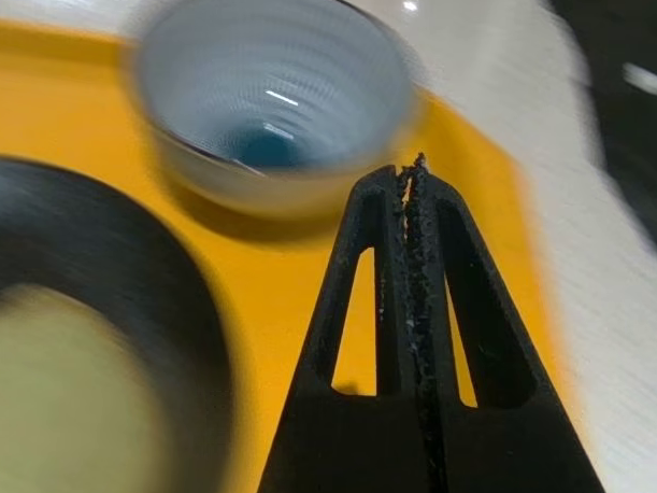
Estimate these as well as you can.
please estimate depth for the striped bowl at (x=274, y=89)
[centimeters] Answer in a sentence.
In camera coordinates, the striped bowl at (x=274, y=89) has a depth of 31.4 cm.
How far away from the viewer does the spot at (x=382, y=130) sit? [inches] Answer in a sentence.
The range from the camera to the spot at (x=382, y=130) is 10.8 in.
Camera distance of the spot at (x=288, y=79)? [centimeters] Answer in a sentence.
The camera is separated from the spot at (x=288, y=79) by 31.3 cm.
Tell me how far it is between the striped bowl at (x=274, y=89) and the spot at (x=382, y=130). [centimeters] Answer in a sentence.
The distance separating the striped bowl at (x=274, y=89) and the spot at (x=382, y=130) is roughly 6.6 cm.
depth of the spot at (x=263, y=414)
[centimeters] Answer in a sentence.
The spot at (x=263, y=414) is at a depth of 24.8 cm.
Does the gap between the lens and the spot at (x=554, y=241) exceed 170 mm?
yep
